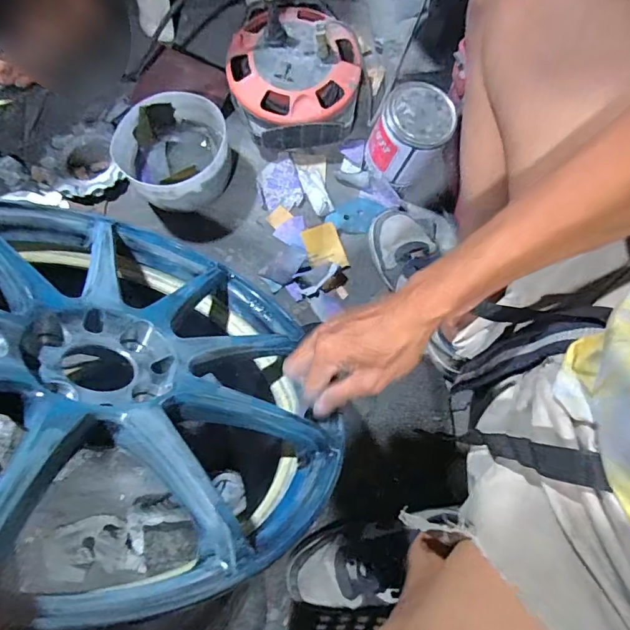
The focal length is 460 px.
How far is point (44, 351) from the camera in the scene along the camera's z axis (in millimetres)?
380

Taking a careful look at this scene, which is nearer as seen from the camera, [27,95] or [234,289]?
[234,289]

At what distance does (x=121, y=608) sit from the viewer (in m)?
0.231

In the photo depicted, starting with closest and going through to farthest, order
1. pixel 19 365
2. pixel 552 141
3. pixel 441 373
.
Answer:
pixel 19 365 < pixel 552 141 < pixel 441 373

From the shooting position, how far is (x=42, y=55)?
2.271 feet

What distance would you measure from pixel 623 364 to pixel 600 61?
23.7cm

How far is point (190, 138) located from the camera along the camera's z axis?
28.05 inches

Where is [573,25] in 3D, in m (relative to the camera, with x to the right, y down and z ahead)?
(0.193, -0.217, 0.343)

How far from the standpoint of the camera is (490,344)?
0.483m

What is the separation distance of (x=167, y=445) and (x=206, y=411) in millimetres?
67

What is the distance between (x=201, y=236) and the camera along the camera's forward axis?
28.19 inches

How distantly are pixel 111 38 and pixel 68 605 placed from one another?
0.782 m

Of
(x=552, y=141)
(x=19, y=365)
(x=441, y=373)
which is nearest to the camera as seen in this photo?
(x=19, y=365)

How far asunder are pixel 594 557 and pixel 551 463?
64 mm

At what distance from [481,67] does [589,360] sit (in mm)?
271

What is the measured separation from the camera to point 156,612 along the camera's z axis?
0.765 feet

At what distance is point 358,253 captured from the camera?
716 mm

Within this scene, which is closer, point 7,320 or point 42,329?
point 7,320

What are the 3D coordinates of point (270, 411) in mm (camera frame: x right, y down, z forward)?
(-38, 83, 393)

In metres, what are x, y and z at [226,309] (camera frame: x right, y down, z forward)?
(-0.108, -0.007, 0.564)

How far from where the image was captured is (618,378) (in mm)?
273

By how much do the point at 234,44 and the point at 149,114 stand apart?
0.165 m

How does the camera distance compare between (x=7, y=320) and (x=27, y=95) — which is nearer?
(x=7, y=320)
